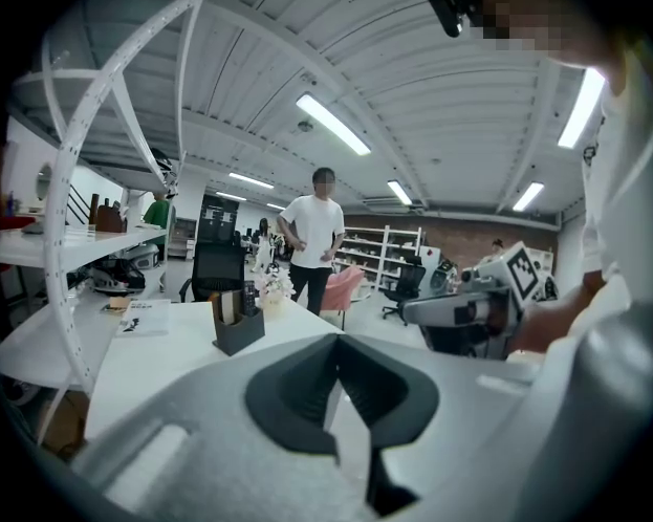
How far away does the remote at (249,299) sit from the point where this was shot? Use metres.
approximately 0.494 metres
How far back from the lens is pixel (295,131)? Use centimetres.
approximately 188.1 centimetres
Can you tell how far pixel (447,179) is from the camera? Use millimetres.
approximately 2559 millimetres
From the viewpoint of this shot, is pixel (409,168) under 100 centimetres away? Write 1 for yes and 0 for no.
0
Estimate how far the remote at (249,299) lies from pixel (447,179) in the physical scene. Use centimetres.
approximately 388.4 centimetres
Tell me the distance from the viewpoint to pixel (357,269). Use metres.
approximately 2.336 metres
